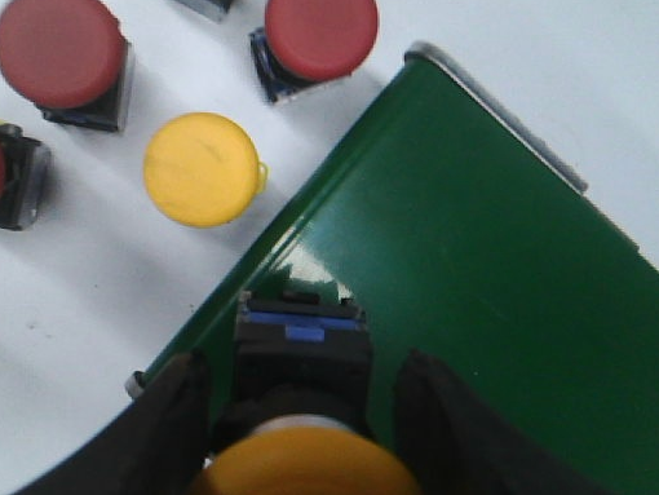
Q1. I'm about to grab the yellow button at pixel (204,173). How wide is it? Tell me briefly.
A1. Roughly 1.5 inches.

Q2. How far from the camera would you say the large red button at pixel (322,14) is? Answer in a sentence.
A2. It's 8.2 inches away.

